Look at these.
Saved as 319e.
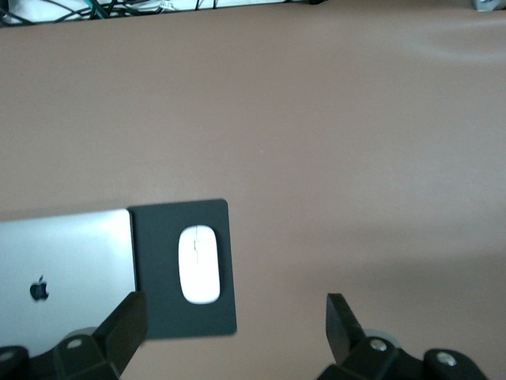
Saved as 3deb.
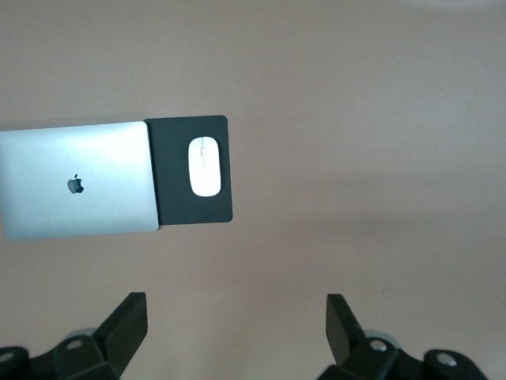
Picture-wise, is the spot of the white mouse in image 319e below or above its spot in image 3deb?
below
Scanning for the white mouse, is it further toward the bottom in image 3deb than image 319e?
no
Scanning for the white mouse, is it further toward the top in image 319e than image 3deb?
no
